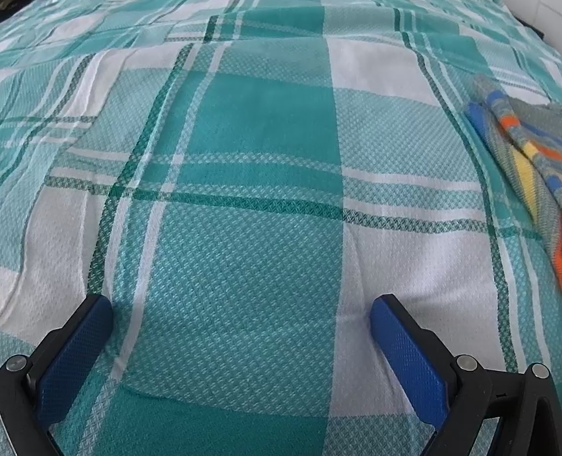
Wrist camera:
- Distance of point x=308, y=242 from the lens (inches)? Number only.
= 4.0
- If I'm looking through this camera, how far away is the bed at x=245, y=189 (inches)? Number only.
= 4.4
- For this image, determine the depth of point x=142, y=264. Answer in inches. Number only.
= 3.6
